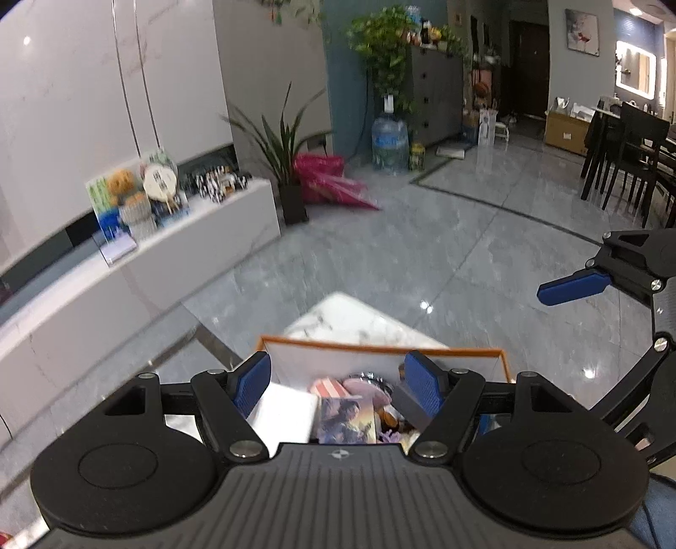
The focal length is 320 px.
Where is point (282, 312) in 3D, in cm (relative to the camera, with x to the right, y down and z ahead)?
(-21.0, 11.0, 115.1)

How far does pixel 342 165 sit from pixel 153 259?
1.339 meters

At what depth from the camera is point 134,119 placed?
97.3 centimetres

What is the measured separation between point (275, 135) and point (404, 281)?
95.9 centimetres

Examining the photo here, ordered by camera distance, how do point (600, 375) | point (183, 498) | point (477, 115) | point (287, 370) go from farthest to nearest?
point (477, 115) > point (600, 375) > point (287, 370) > point (183, 498)

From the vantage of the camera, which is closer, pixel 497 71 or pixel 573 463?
pixel 573 463

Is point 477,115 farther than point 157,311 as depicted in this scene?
Yes

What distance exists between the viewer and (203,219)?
3.907ft

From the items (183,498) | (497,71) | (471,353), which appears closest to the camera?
(183,498)

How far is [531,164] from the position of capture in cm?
234.6

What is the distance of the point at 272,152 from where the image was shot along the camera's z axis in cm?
144.7

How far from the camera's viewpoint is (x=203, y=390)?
85 mm

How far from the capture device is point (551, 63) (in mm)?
2453

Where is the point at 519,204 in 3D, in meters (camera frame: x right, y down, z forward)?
(1.141, -0.500, 1.719)

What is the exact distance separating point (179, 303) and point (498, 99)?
15.781 ft

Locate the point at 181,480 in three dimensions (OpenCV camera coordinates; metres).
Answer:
(-0.030, 0.038, 0.046)

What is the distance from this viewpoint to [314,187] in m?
1.660

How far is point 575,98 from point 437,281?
3.524 m

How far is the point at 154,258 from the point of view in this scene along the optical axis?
1.068 meters

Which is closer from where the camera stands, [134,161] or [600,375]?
[600,375]

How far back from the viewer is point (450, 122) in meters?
2.534

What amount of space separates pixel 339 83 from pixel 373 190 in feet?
2.561
